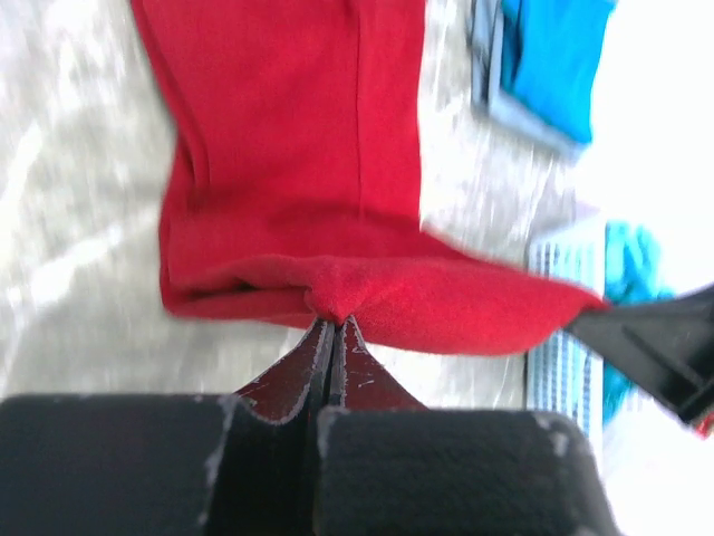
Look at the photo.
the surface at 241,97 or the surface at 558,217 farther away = The surface at 558,217.
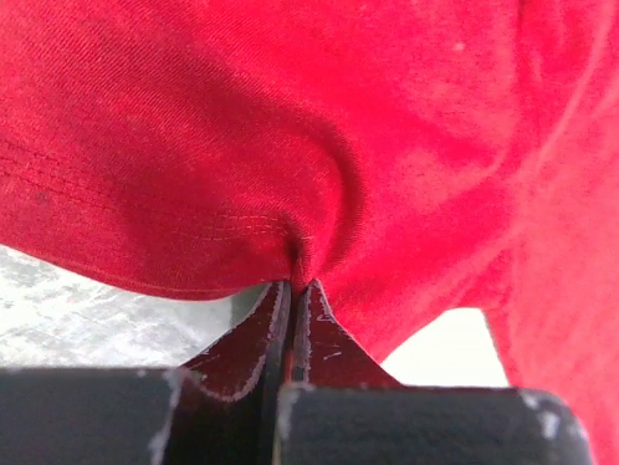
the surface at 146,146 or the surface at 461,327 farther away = The surface at 461,327.
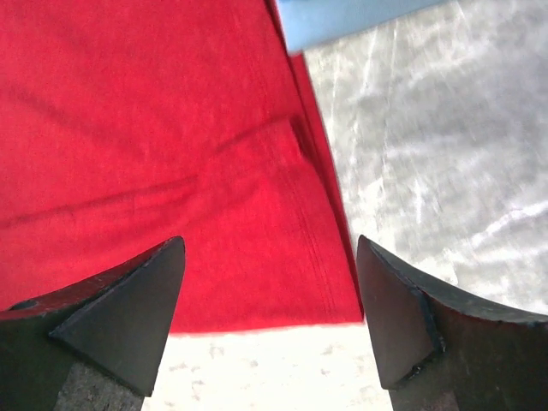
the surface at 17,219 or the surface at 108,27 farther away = The surface at 17,219.
